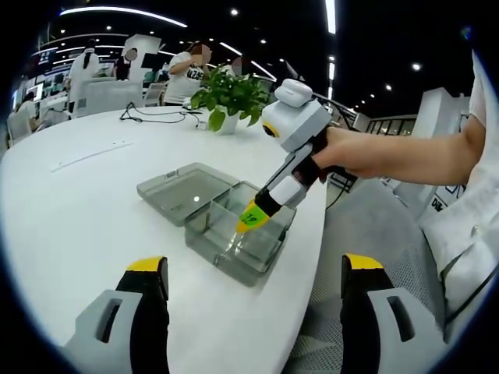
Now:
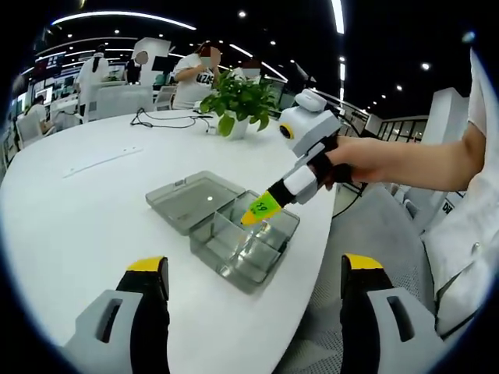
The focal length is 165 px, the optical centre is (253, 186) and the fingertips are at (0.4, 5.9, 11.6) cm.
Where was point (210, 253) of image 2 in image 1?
[207, 244]
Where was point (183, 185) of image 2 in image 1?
[175, 176]
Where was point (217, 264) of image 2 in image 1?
[215, 255]
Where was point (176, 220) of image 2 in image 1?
[170, 211]
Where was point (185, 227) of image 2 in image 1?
[180, 217]
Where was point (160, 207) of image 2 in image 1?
[152, 198]
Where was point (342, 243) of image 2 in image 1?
[338, 235]
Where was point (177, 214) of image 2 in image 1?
[170, 205]
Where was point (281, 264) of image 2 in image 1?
[280, 255]
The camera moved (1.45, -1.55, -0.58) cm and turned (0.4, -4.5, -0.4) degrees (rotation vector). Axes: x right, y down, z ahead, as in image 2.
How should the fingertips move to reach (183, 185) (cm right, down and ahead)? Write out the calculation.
Match in image 1: (175, 176)
Lens distortion: small
With the camera's turn undone = (175, 176) rotated by (-0.4, 4.5, 0.4) degrees = (190, 177)
Shift in y = 177 - 185 = -8 px, too small to triangulate
Depth ~ 31.1 cm
Right of the camera ~ -14.0 cm
Down from the camera ~ -0.3 cm
From the fingertips = (right, down, depth) - fingertips = (-14.0, -0.3, 31.1) - (0.4, 5.9, 11.6) = (-14.4, -6.2, 19.5) cm
If I closed now, would that point be between the fingertips? no
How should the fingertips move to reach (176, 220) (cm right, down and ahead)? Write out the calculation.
Match in image 1: (170, 211)
Lens distortion: small
With the camera's turn undone = (170, 211) rotated by (-0.4, 4.5, 0.4) degrees = (185, 211)
Shift in x = 185 - 176 = 9 px, too small to triangulate
Depth ~ 22.6 cm
Right of the camera ~ -11.5 cm
Down from the camera ~ 5.2 cm
From the fingertips = (right, down, depth) - fingertips = (-11.5, 5.2, 22.6) - (0.4, 5.9, 11.6) = (-11.9, -0.7, 11.0) cm
If I closed now, would that point be between the fingertips? no
